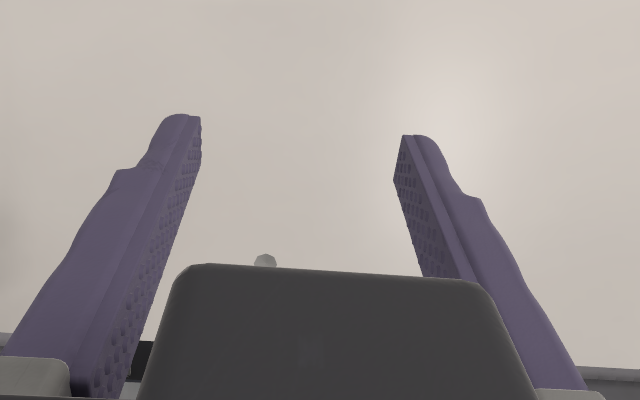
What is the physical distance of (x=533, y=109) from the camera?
1.080 feet

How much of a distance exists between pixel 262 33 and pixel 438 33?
0.101m

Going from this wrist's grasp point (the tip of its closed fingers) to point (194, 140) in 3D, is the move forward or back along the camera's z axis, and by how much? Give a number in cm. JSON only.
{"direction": "back", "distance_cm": 1.8}

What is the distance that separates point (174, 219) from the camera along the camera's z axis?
0.128m

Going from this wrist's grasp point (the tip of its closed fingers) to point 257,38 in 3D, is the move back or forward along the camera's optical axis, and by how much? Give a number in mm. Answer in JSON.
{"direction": "forward", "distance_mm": 134}

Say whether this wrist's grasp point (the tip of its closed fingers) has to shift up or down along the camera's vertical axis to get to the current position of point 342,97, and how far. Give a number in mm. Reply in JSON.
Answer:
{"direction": "up", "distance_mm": 46}

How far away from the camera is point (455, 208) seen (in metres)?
0.127

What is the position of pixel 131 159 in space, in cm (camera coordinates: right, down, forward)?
(-12.1, -2.6, 33.6)

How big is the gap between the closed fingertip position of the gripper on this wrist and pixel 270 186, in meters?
0.184

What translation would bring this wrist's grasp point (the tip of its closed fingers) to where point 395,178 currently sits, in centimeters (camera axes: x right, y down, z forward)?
(3.0, 0.9, 0.0)

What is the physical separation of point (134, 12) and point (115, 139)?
0.262 feet

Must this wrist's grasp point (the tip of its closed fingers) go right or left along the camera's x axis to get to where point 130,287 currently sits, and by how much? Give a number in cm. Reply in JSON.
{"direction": "left", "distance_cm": 2.8}

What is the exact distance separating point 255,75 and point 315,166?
0.070 metres

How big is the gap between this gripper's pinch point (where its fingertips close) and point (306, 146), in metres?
0.169

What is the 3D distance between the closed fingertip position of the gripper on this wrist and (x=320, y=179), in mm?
181

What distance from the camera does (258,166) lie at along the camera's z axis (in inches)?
13.46

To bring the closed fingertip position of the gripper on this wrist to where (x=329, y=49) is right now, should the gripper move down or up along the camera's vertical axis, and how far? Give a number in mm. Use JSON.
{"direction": "up", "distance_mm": 71}

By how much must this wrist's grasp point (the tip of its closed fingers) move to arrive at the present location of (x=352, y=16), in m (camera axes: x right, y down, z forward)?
(0.025, -0.088, 0.130)

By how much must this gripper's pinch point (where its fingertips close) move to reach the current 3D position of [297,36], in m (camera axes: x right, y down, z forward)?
(-0.007, -0.078, 0.134)

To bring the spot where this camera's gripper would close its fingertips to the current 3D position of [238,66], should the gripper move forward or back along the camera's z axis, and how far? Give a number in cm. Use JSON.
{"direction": "forward", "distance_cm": 14.2}
